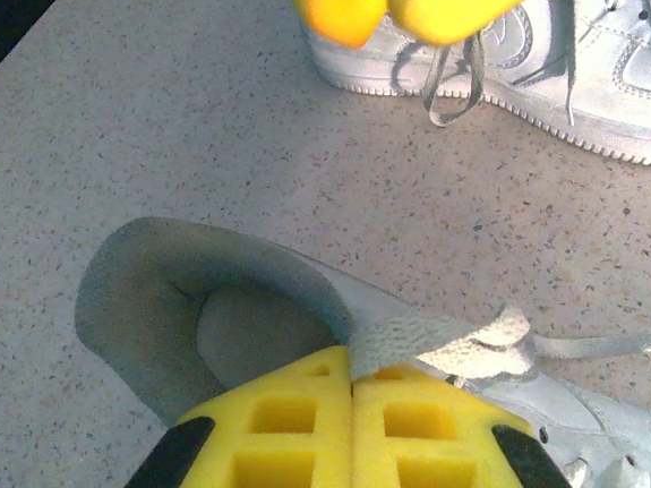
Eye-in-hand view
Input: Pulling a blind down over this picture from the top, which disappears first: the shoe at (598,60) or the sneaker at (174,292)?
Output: The shoe
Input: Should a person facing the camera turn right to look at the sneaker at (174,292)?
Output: Yes
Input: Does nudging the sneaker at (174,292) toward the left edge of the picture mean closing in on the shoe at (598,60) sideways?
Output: No
